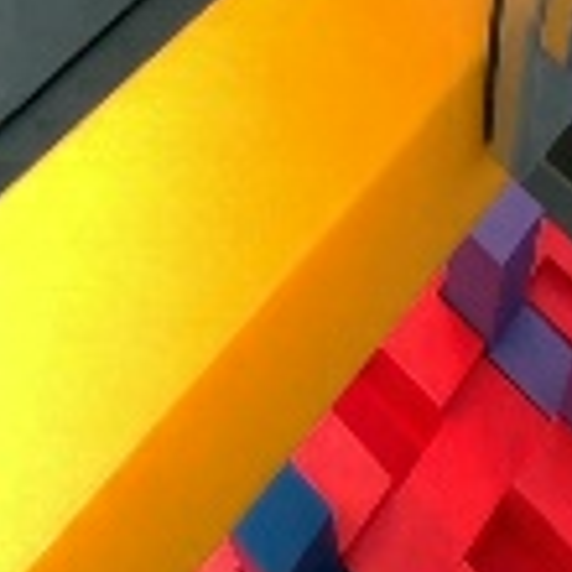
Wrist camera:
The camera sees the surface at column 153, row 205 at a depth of 12.6 cm.
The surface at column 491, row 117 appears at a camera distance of 14.1 cm.
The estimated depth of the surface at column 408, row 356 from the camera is 38.9 cm.
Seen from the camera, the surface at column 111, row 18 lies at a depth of 56.0 cm.
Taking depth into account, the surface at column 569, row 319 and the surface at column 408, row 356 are 8.5 cm apart.
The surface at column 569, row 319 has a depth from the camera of 39.7 cm.
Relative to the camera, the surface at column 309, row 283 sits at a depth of 12.4 cm.
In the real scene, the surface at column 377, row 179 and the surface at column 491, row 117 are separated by 2.9 cm, point to point.
